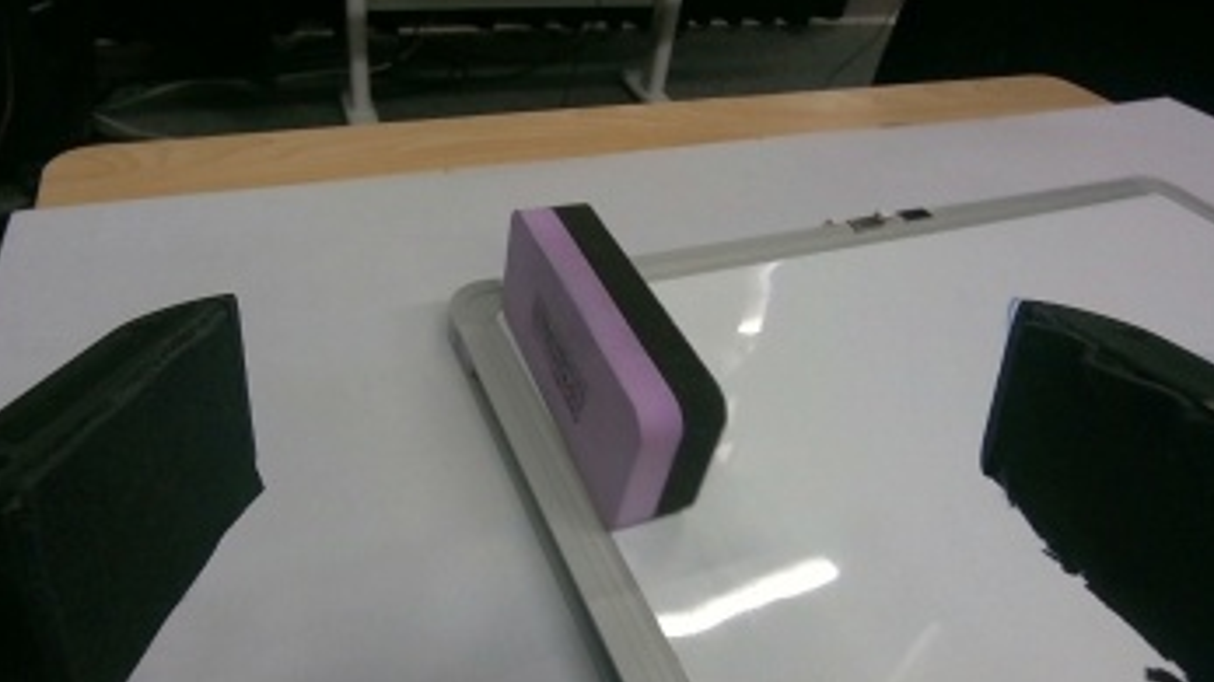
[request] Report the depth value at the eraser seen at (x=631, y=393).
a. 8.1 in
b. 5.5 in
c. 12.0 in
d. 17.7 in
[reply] a. 8.1 in
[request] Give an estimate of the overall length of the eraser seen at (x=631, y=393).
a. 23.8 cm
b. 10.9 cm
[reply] b. 10.9 cm
